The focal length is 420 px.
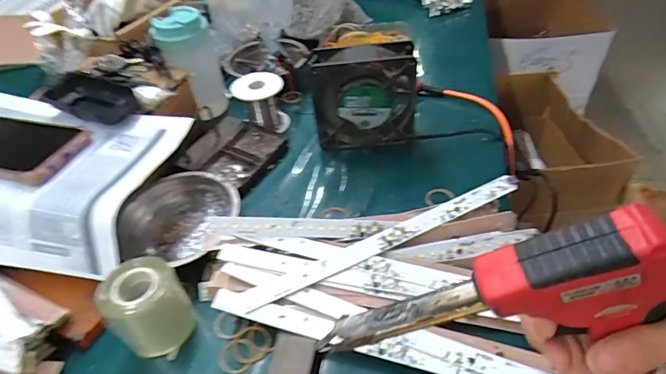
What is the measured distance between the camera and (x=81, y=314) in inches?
14.50

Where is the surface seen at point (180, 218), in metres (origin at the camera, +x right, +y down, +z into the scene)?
(-0.173, 0.036, 0.469)

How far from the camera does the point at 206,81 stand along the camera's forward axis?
594mm

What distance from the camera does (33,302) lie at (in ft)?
1.200

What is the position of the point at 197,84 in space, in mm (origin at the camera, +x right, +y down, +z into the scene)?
(-189, -143, 581)

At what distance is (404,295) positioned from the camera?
0.357m

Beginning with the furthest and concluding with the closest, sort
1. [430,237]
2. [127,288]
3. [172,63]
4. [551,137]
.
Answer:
1. [551,137]
2. [172,63]
3. [430,237]
4. [127,288]

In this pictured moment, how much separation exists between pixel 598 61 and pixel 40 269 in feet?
4.849

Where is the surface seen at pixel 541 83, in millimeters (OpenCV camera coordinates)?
(531, -264, 1096)

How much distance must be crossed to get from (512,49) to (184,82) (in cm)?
100.9

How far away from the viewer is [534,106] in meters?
1.137

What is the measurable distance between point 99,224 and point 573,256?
353 millimetres

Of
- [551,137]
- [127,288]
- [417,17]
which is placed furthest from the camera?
[551,137]

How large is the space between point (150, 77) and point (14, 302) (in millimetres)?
297

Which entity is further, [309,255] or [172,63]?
[172,63]

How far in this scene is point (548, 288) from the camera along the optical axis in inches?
7.76

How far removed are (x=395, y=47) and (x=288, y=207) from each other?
0.707 ft

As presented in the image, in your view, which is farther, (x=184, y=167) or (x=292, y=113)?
(x=292, y=113)

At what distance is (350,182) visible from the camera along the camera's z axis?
50.2 centimetres

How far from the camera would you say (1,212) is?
1.228ft

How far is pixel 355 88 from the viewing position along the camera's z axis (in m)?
0.477

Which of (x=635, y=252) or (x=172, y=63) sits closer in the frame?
(x=635, y=252)

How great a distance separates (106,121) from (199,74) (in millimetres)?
172
